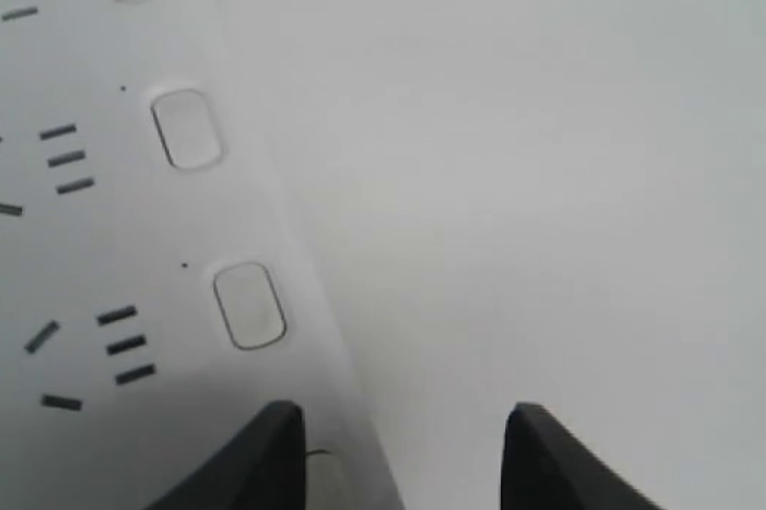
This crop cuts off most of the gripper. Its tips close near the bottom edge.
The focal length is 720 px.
From the current fingertip position, the switch seen at (245, 291) is reached by moving 1.3 inches left, 0.8 inches up and 1.7 inches forward.
